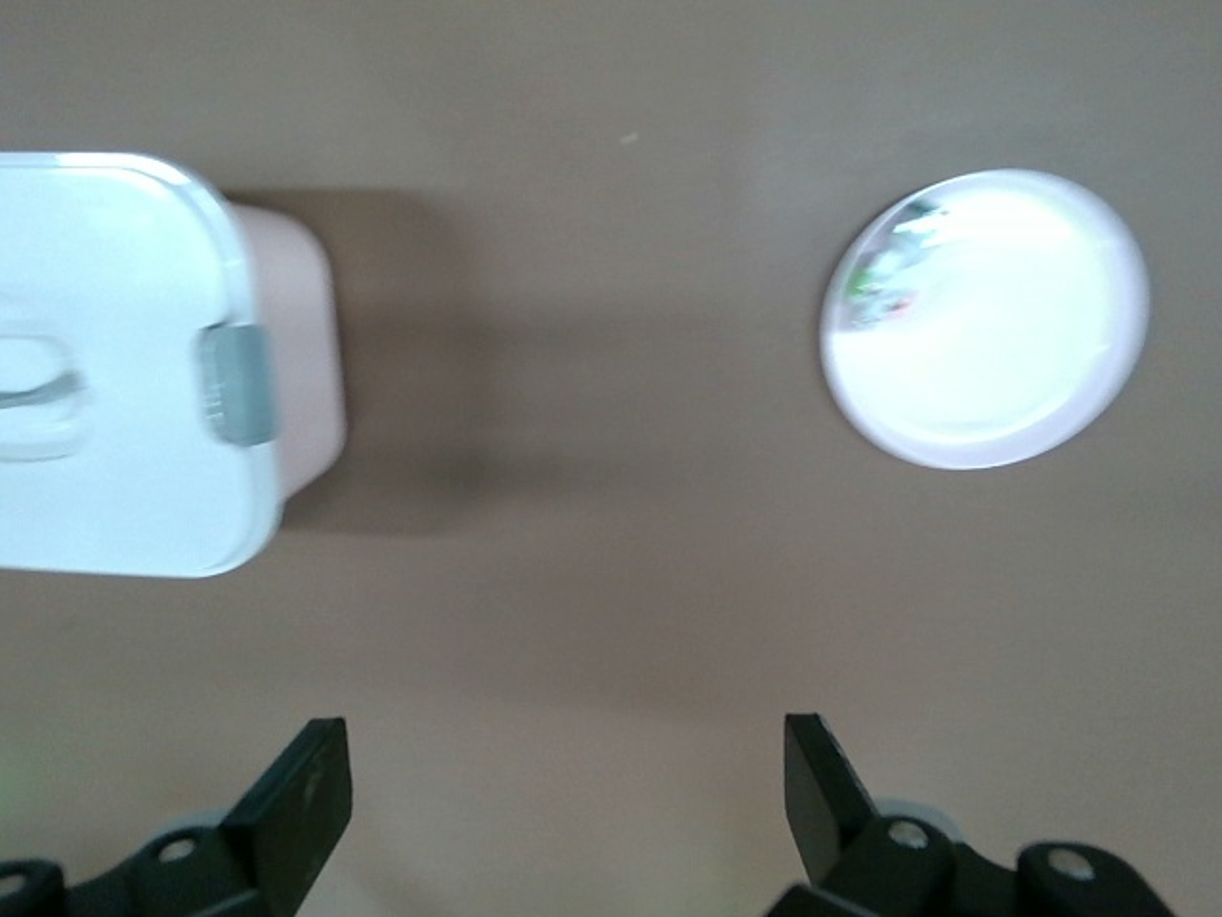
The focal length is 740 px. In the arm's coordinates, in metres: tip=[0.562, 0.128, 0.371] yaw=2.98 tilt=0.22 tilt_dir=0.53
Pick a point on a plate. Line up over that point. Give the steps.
Plate: pixel (986, 310)
Where the gripper would land: (685, 411)
Offset right in the picture ≈ 0.193 m
Offset up in the picture ≈ 0.069 m
Picture right, in the arm's axes = (cos(yaw), sin(yaw)) = (cos(2.98), sin(2.98)) = (-0.987, 0.161)
Picture up, in the arm's axes = (-sin(yaw), cos(yaw)) = (-0.161, -0.987)
Move = offset right × picture right + offset up × picture up = 0.193 × (-0.987, 0.161) + 0.069 × (-0.161, -0.987) = (-0.202, -0.037) m
Goal = tip + move = (0.562, 0.128) + (-0.202, -0.037) = (0.360, 0.091) m
Length of the move = √((-0.202)² + (-0.037)²) = 0.205 m
Lined up before the move (within 0.02 m)? 0.205 ≥ 0.02, so no
